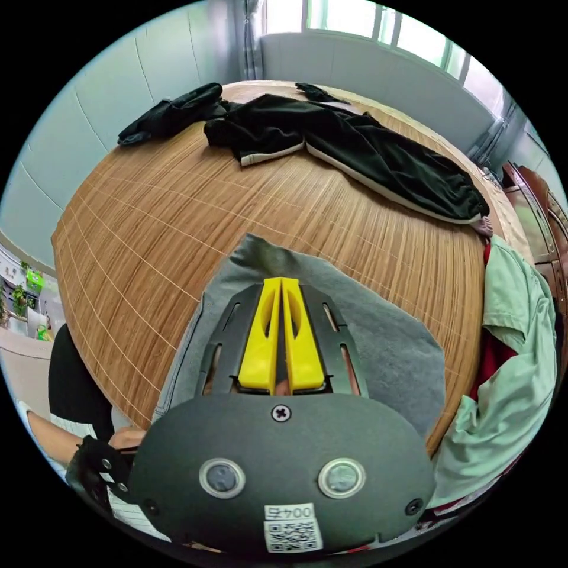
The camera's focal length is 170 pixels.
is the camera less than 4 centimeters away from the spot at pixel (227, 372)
No.
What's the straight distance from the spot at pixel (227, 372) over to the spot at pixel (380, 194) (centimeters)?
Approximately 34.4 centimeters.
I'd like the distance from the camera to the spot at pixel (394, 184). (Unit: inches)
Approximately 8.7 inches.
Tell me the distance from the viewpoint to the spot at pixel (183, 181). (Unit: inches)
Approximately 9.8 inches.
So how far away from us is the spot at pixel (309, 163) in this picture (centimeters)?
Approximately 26.2 centimeters.
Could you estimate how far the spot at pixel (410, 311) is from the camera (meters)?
Approximately 0.189 meters.
